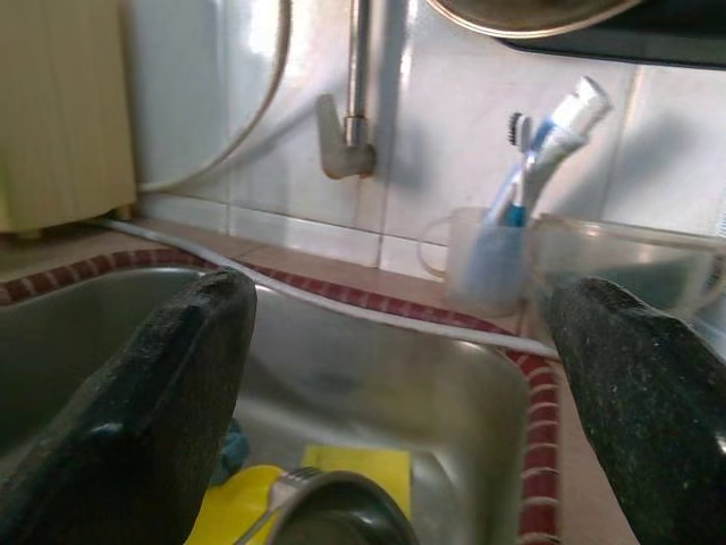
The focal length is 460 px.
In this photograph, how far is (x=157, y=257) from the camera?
463 millimetres

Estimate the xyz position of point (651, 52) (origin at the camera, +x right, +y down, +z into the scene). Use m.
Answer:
(0.213, -0.157, 0.333)

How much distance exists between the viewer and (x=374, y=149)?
0.441m

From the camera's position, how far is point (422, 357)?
37.6cm

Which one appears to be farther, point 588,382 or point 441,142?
point 441,142

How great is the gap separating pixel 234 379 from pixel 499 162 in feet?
1.197

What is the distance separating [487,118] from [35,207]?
424 mm

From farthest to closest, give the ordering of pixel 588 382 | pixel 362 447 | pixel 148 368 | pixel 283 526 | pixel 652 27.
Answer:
pixel 362 447 → pixel 652 27 → pixel 283 526 → pixel 588 382 → pixel 148 368

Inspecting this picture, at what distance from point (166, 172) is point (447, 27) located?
35.9cm

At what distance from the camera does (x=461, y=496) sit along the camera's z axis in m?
0.354

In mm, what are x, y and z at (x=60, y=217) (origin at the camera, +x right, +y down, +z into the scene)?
(-301, -48, 452)

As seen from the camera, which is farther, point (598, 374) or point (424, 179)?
point (424, 179)

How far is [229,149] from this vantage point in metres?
0.480

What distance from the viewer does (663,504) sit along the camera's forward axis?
0.065 meters

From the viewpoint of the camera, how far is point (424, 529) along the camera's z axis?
348mm

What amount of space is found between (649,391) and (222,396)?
69mm

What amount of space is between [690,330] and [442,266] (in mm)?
372

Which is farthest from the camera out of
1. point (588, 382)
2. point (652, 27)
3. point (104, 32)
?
point (104, 32)

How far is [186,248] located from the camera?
0.468 metres

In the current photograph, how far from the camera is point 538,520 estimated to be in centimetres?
19.7

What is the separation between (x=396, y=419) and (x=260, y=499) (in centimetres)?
14.0

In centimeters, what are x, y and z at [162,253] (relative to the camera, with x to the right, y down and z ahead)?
(-20.5, -1.3, 46.8)

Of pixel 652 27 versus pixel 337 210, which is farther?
pixel 337 210
